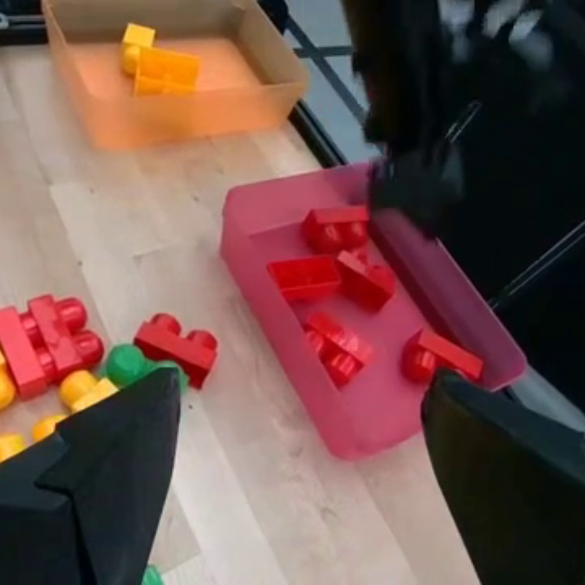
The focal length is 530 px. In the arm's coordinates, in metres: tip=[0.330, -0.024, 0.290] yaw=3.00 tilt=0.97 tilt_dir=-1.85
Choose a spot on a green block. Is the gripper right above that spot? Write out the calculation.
Green block: pixel (125, 363)
Spot straight below the gripper: (181, 570)
Gap right in the image ≈ -0.055 m
Gap up in the image ≈ 0.130 m
Image right, in the arm's axes = (cos(yaw), sin(yaw)) = (cos(3.00), sin(3.00)) = (-0.990, 0.141)
Image up, in the arm's axes = (-sin(yaw), cos(yaw)) = (-0.141, -0.990)
Move = gap right * image right + gap up * image up = -0.055 * (-0.990, 0.141) + 0.130 * (-0.141, -0.990) = (0.036, -0.136) m
Goal = tip + move = (0.330, -0.024) + (0.036, -0.136) = (0.366, -0.160) m
Length of the move = sqrt(0.036^2 + (-0.136)^2) = 0.141 m
Lined up (within 0.02 m)? 0.141 >= 0.02, so no
